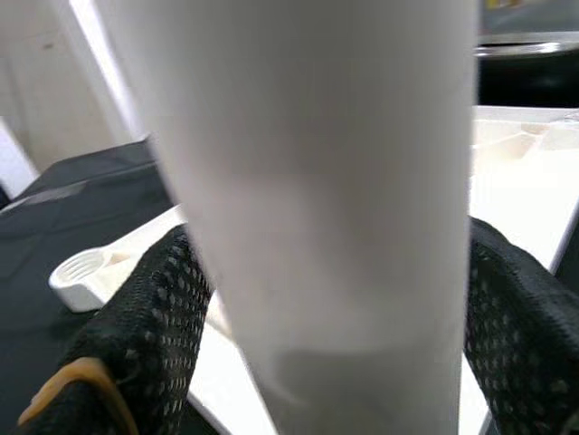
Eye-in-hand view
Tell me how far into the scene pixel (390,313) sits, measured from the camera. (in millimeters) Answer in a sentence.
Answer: I'd say 56 mm.
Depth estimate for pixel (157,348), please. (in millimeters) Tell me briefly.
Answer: Around 60 mm.
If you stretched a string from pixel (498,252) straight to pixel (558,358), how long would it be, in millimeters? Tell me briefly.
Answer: approx 21 mm
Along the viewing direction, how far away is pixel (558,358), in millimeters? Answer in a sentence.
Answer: Pixel (558,358) sits about 54 mm away.
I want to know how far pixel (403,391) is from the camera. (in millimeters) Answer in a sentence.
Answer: It's 64 mm away.
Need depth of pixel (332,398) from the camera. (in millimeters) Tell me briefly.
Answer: Maybe 63 mm.
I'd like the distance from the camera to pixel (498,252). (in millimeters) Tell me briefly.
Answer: Estimated at 69 mm.
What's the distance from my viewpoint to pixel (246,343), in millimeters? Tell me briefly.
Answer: Somewhere near 66 mm.
